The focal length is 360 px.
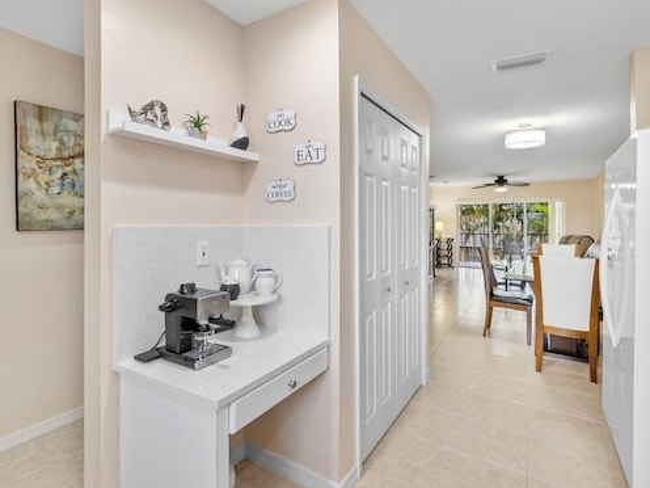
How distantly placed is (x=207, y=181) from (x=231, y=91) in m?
0.52

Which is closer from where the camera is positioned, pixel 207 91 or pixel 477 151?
pixel 207 91

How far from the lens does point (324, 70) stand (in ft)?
5.61

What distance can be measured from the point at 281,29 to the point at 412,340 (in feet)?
7.26

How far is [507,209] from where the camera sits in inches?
399

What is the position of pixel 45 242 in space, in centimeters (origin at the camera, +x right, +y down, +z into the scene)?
(-171, -1, 218)

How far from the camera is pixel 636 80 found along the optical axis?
2270mm

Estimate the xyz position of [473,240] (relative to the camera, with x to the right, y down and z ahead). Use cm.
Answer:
(427, -11, 1062)

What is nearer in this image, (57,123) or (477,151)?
(57,123)

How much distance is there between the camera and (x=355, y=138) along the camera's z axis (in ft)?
5.96

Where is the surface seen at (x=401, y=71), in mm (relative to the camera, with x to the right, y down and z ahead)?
(528, -1194, 2506)

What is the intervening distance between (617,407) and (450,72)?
2.31m

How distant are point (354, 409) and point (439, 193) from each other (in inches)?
383

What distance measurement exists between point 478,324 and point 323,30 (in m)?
4.17

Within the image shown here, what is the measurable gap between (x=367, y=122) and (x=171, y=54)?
103 cm

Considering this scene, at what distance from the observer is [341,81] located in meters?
1.71

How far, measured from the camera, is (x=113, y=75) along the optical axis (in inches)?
54.5

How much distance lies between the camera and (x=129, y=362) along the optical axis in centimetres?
141

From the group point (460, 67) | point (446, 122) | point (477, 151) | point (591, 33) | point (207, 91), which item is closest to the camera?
point (207, 91)

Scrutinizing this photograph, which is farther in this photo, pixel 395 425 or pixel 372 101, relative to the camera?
pixel 395 425

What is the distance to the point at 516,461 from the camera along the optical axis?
2092mm

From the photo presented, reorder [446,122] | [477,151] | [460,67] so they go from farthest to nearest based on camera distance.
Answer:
[477,151]
[446,122]
[460,67]

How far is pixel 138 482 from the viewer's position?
4.52ft
